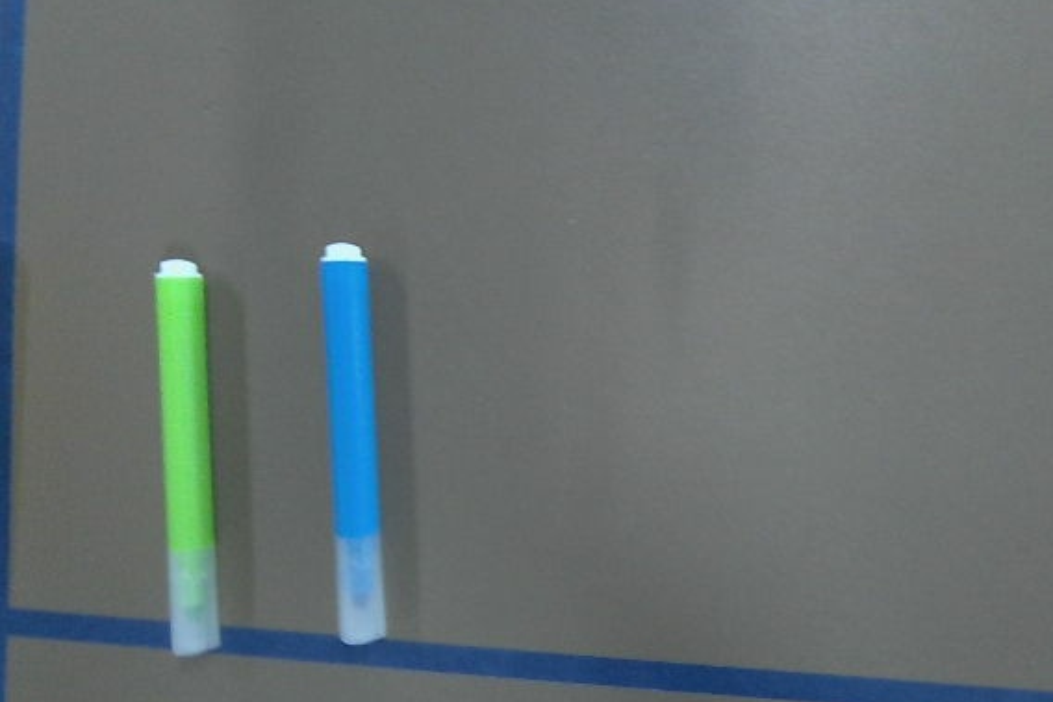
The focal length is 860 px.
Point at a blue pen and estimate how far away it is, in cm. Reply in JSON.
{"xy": [343, 265], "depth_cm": 28.6}
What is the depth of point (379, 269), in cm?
30.0
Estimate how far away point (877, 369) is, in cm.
29.2
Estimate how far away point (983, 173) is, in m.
0.290
